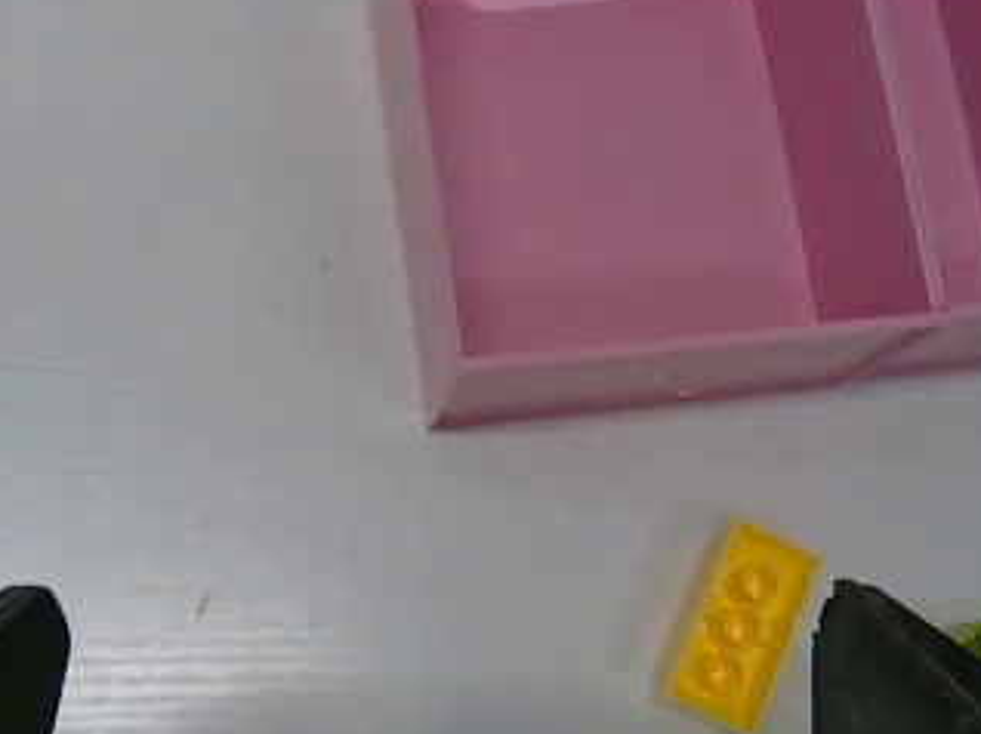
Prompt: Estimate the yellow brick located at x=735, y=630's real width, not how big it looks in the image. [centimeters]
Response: Around 3.4 centimeters

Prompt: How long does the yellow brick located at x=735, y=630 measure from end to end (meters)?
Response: Around 0.063 meters

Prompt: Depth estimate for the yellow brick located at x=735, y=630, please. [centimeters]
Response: Around 38.6 centimeters

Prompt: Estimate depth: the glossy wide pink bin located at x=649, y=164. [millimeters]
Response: Around 435 millimeters

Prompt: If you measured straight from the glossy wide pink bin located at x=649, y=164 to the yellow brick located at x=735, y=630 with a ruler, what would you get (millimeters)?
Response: Around 170 millimeters

